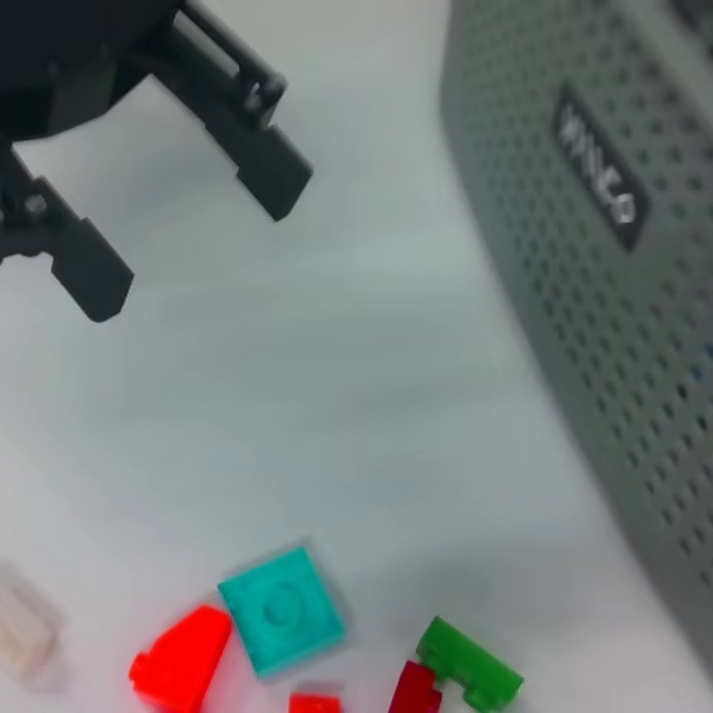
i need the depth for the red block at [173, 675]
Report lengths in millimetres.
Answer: 270 millimetres
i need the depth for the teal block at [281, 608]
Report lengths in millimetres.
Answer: 286 millimetres
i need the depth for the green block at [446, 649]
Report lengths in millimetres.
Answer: 277 millimetres
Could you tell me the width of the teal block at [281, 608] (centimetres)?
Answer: 3.0 centimetres
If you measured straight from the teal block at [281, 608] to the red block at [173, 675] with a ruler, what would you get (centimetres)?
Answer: 3.9 centimetres
